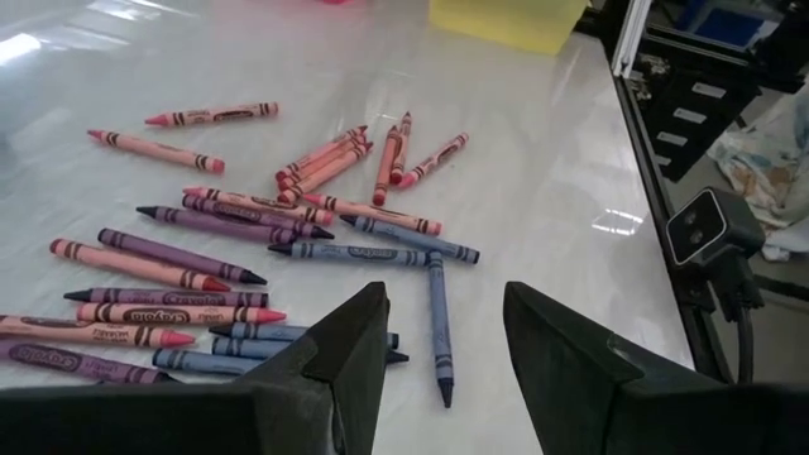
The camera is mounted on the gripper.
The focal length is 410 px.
Q: Distance, please: fingertips to the pink wax crayon at 158,151. Report lengths in centimetres.
A: 24.8
Q: Which is nearer the fingertip pads, the purple crayon at 121,240 or the blue crayon at 367,225?
A: blue crayon
